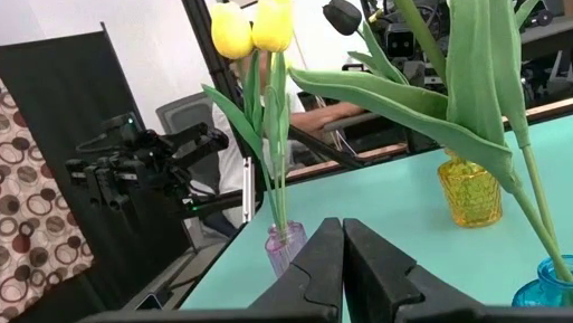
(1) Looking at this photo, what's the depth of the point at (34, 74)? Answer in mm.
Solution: Roughly 2233 mm.
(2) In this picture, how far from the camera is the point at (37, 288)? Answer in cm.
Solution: Its depth is about 210.3 cm.
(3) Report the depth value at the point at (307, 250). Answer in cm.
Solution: Depth: 8.0 cm.
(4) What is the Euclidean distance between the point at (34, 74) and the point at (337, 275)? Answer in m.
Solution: That's roughly 2.673 m.
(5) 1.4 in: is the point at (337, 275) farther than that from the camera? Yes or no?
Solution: Yes
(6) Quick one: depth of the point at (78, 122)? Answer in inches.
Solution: 94.4 in or so.
